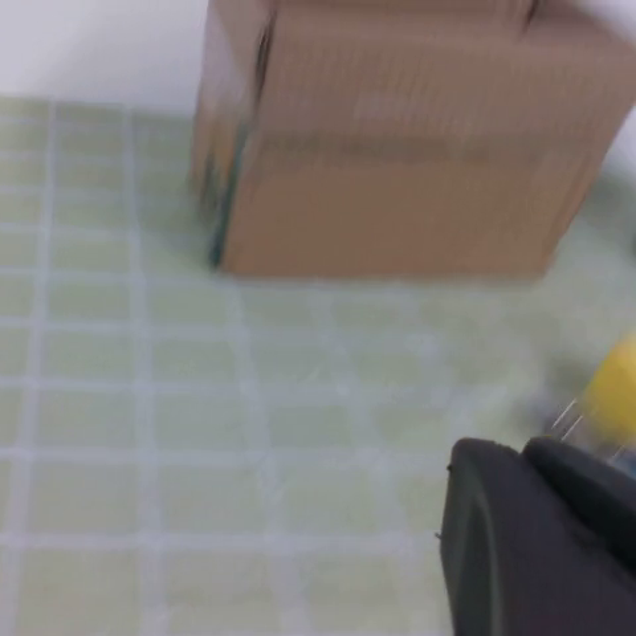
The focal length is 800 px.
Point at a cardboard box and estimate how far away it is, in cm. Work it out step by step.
Position in the image: (369, 146)
Opposite edges: (195, 136), (605, 149)
Size in the image = √((605 - 195)² + (149 - 136)²) = 410 px
Physical size ≈ 21.8 cm
Distance = focal length · physical size / size in the image = 800 · 21.8 / 410 = 42.5 cm
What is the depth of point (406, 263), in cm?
44.4
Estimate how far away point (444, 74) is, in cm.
37.3
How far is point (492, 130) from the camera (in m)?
0.40
